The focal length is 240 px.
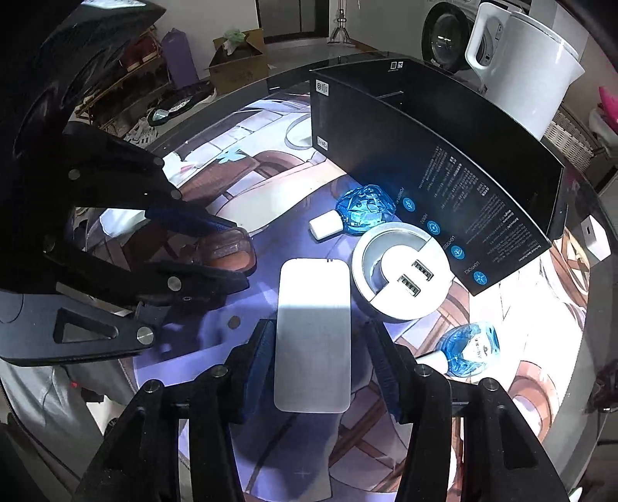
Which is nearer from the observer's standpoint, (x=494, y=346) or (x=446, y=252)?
(x=494, y=346)

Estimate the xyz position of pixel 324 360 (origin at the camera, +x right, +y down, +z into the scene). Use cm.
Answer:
(0.2, 4.7, 11.3)

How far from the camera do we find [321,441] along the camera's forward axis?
10.2 centimetres

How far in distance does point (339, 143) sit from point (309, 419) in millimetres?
177

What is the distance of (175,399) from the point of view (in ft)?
0.204

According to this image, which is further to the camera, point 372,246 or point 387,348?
point 372,246

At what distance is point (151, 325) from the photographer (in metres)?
0.074

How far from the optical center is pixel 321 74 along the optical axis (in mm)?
114

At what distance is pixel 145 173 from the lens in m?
0.101

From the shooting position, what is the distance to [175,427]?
0.183 feet

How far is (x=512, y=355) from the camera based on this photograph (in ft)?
0.375

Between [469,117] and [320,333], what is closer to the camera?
[320,333]

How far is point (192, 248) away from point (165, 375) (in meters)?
0.082

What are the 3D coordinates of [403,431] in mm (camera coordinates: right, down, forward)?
(46, 91, 102)

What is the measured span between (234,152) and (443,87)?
203mm

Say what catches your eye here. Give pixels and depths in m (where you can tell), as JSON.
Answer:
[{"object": "white flat slab", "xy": [314, 332], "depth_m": 0.119}, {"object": "small white cube", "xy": [594, 236]}, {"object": "white kettle", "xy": [525, 66]}, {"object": "cardboard carton", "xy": [240, 62]}]

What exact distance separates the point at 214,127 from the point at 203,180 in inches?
3.46

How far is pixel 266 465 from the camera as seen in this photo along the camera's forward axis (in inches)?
3.74
